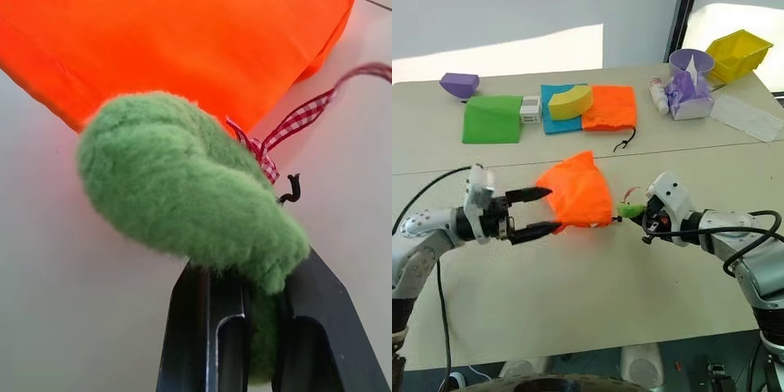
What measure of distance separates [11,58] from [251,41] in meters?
0.094

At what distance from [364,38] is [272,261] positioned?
18.6 cm

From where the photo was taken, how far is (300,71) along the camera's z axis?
14.9 cm

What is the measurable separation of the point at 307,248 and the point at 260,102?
8.9 cm

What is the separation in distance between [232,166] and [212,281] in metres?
0.035

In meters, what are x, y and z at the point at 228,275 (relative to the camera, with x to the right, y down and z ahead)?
(0.007, 0.016, 0.064)

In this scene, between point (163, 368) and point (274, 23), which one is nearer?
point (163, 368)

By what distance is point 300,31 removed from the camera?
0.153 m

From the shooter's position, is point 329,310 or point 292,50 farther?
point 292,50

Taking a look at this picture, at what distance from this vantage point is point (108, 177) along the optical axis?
58 millimetres

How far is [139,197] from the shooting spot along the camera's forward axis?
5.6cm

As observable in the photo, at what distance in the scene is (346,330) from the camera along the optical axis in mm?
55

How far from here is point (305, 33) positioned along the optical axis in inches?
6.06

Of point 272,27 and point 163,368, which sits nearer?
point 163,368

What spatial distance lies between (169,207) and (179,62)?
93mm

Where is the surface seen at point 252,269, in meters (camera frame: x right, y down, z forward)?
(0.011, 0.014, 0.061)

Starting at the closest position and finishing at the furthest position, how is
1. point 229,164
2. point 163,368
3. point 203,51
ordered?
1. point 163,368
2. point 229,164
3. point 203,51

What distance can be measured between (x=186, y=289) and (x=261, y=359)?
0.85 inches

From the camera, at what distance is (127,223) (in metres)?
0.058

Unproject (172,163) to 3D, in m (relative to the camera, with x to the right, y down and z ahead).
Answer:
(-0.004, -0.006, 0.058)

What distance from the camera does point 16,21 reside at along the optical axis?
11.4 centimetres

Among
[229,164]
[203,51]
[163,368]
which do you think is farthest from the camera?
[203,51]

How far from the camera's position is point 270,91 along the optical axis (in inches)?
5.61
